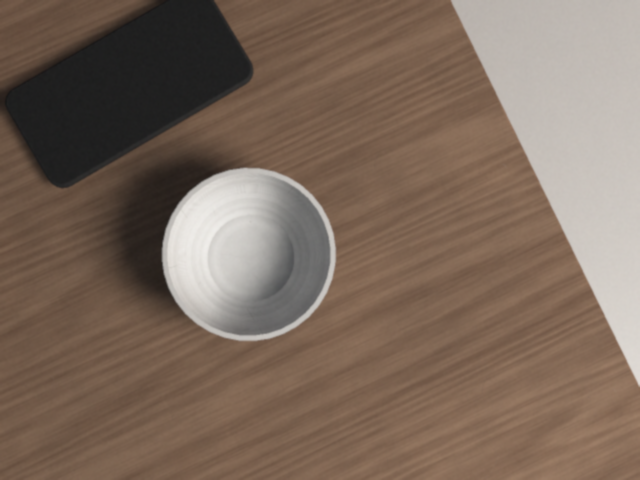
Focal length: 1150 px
Operator: Any idea how far the bowl near (248, 254) is from the phone near (128, 88)?
1. 3.0 centimetres
2. 1.5 centimetres
3. 6.3 centimetres
4. 13.0 centimetres
Robot: 4.
Operator: What's the camera's distance to the phone near (128, 88)?
1. 123.7 centimetres
2. 210.7 centimetres
3. 72.7 centimetres
Robot: 3.
Operator: Straight-line distance, the surface at (373, 361) to the surface at (169, 6)?
1. 26.1 centimetres
2. 7.0 centimetres
3. 3.7 centimetres
4. 13.6 centimetres
Robot: 1.
Operator: What's the depth of the bowl near (248, 254) in this frame?
1. 72.4 centimetres
2. 35.4 centimetres
3. 148.1 centimetres
Robot: 1.
